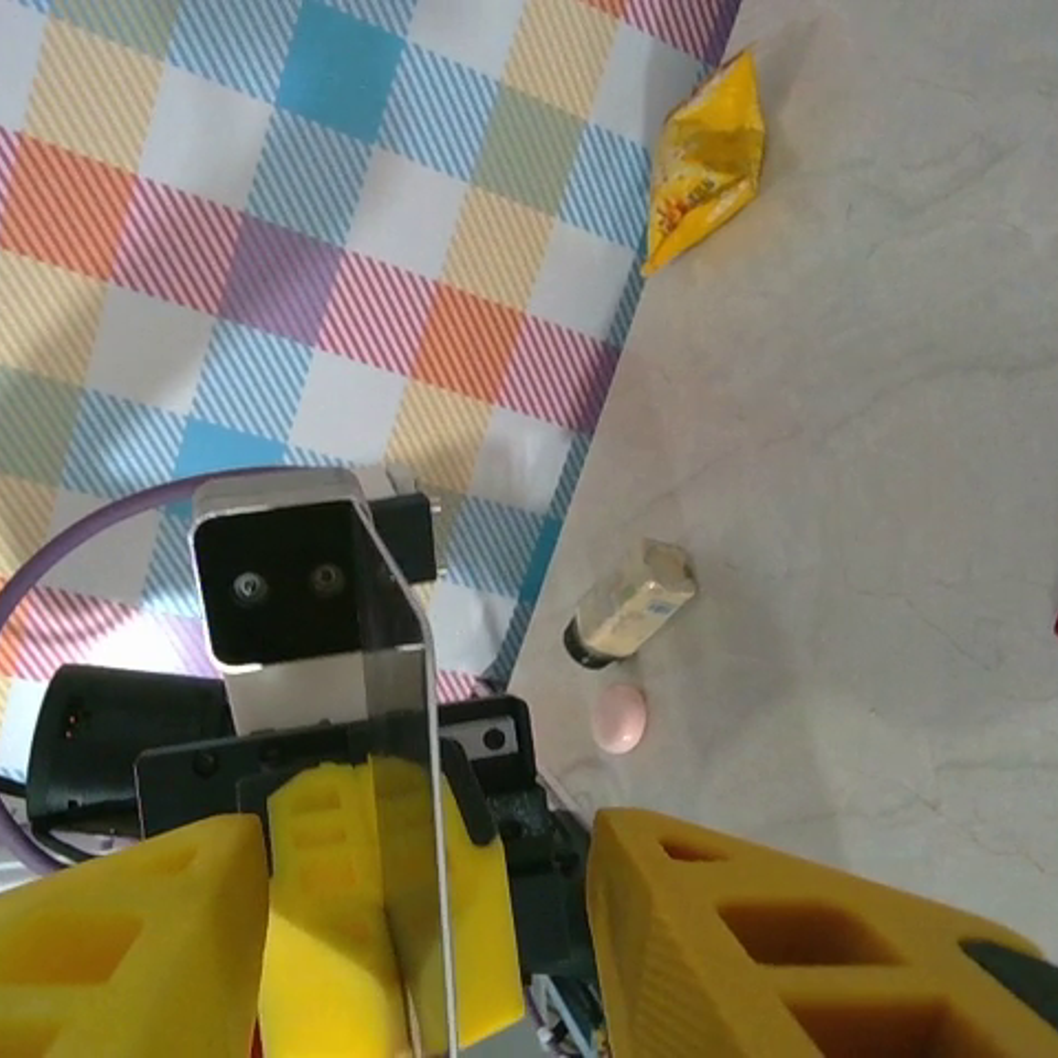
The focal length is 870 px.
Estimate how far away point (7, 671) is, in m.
0.750
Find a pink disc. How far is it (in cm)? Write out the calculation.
Position in the image: (620, 715)
Edges: (619, 684), (619, 754)
Size in the image = 754 - 684 = 70 px
Real size ≈ 4.9 cm
Depth = focal length · real size / size in the image = 870 · 4.9 / 70 = 60.9 cm
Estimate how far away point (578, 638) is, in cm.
63.2
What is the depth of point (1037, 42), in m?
0.438
